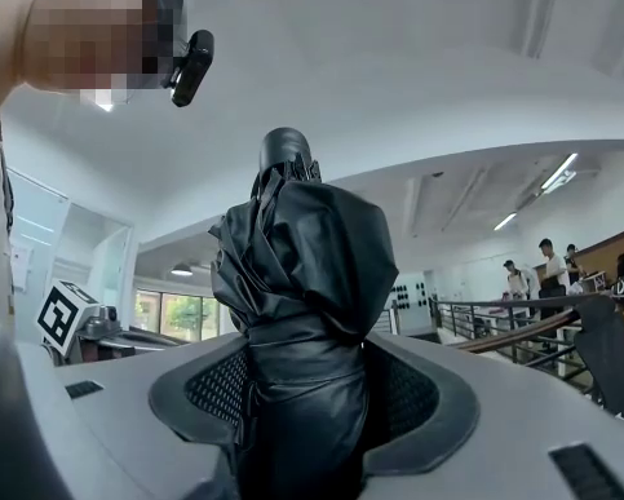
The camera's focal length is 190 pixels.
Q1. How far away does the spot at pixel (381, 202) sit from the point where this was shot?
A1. 455.3 cm

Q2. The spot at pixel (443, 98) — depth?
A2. 115.6 cm

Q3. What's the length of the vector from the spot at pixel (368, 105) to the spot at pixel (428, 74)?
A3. 74.4 cm

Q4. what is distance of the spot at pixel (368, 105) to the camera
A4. 140.5 cm

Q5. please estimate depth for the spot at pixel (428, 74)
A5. 125.6 cm

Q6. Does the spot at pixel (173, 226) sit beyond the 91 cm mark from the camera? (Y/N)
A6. Y

